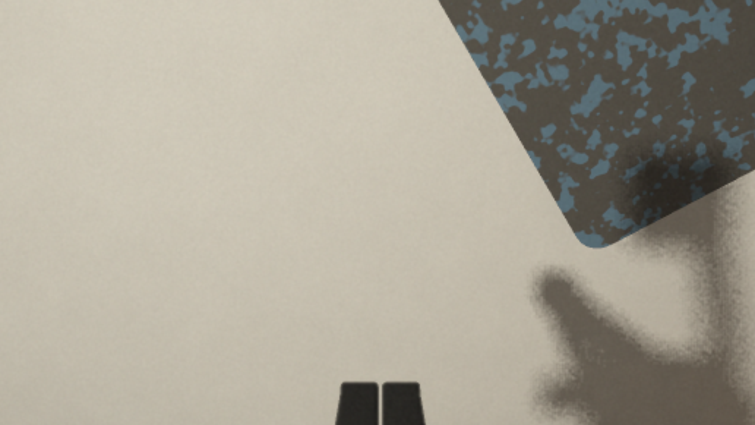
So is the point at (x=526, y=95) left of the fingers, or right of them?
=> For the point at (x=526, y=95), it's right.
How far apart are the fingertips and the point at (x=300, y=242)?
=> Estimated at 11.0 inches.
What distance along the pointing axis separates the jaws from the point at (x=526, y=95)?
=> About 10.1 inches, forward only.
